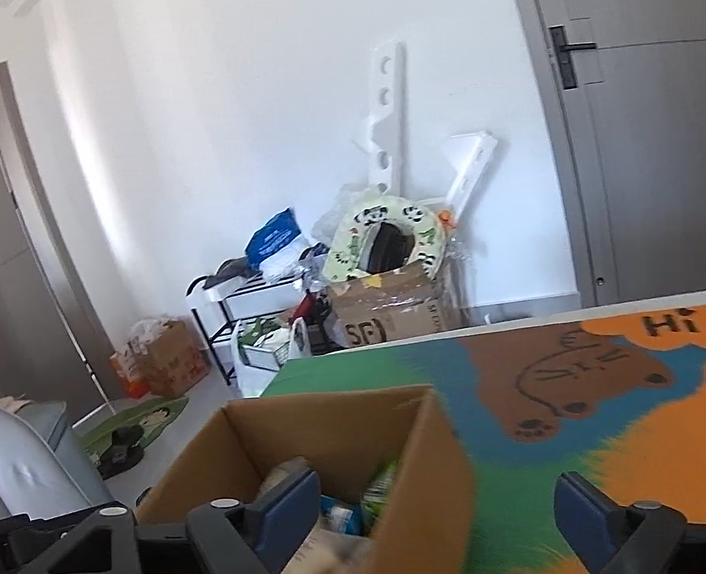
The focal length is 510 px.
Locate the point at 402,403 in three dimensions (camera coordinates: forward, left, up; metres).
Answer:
(0.278, -0.027, -0.063)

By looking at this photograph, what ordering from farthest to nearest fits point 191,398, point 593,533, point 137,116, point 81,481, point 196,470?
point 191,398, point 137,116, point 81,481, point 196,470, point 593,533

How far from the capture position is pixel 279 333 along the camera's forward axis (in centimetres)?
184.5

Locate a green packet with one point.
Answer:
(382, 494)

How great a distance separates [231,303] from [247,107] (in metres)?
0.879

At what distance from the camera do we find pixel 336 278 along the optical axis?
5.837 feet

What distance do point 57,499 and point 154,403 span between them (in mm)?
1837

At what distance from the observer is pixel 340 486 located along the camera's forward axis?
32.0cm

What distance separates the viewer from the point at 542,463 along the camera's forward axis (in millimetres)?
319

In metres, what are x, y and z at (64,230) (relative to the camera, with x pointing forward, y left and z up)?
(2.437, 1.546, 0.343)

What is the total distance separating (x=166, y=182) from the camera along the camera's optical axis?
2265 millimetres

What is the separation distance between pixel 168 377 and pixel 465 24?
201.5 cm

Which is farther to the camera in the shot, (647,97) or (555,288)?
(555,288)

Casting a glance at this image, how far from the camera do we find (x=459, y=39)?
1640 millimetres

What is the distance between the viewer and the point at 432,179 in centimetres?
186.9

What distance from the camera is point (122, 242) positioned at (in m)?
2.507

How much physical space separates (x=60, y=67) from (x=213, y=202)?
1225mm

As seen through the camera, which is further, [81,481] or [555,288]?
[555,288]
